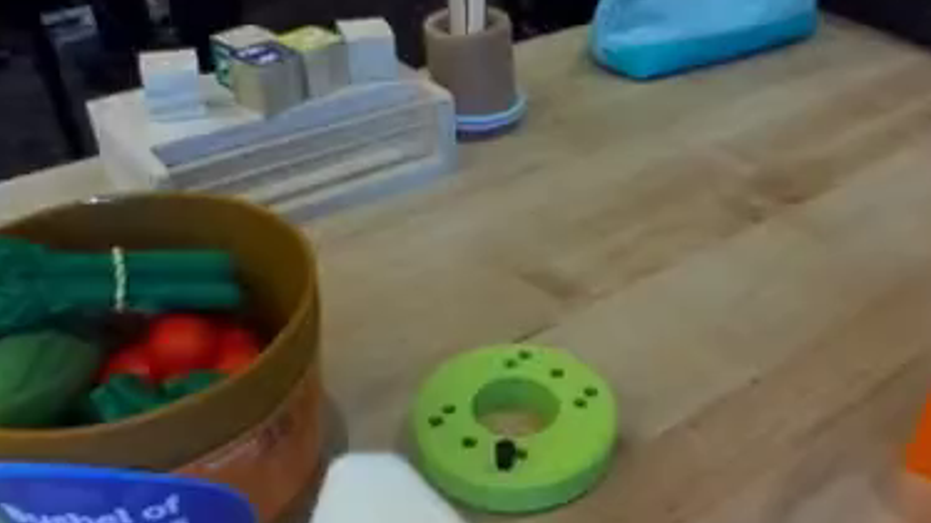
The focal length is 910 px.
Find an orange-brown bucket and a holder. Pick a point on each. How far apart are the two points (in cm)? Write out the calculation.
Orange-brown bucket: pixel (138, 499), depth ≈ 28.0 cm
Holder: pixel (471, 58), depth ≈ 59.2 cm
Gap in the image plane ≈ 24.5 cm
Depth gap = 59.2 − 28.0 = 31.2 cm
Straight-line distance = √(gap in the image plane² + depth gap²) = √(24.5² + 31.2²) = 39.7 cm
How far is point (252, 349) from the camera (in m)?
0.36
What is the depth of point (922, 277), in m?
0.51
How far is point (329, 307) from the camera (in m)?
0.47
